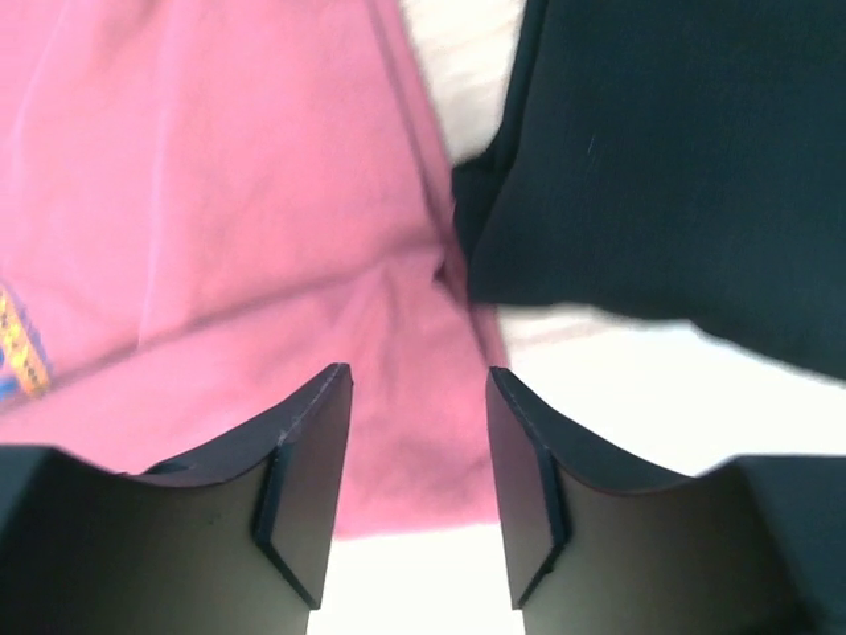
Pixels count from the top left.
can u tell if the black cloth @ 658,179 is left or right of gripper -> Looks like right.
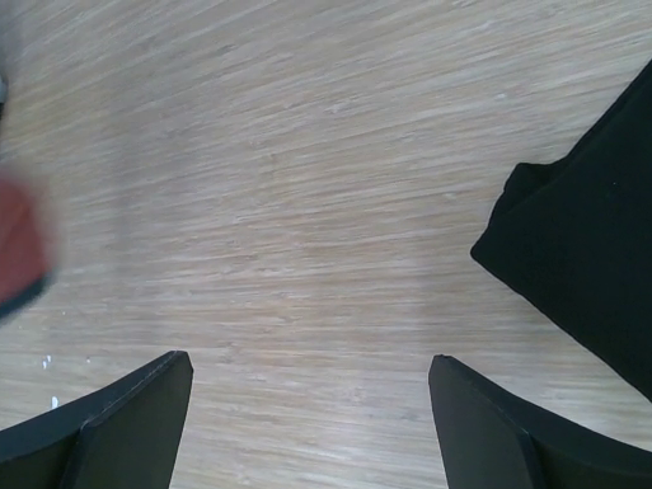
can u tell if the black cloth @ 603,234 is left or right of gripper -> Looks like right.
